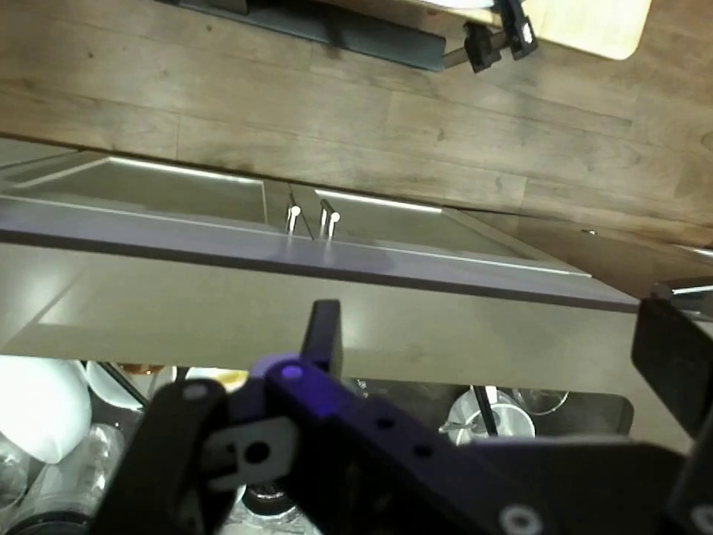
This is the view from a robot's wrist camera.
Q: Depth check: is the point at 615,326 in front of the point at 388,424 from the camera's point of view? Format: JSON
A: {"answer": false}
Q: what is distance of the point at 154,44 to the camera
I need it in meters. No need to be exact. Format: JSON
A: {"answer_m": 1.29}
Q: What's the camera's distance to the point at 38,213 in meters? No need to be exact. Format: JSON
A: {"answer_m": 0.54}
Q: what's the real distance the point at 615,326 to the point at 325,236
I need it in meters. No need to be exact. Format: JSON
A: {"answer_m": 0.36}
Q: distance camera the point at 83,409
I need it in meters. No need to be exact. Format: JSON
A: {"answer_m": 0.56}
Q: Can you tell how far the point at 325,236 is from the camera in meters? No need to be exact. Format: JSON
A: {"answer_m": 0.70}
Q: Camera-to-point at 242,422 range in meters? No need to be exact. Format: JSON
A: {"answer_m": 0.11}
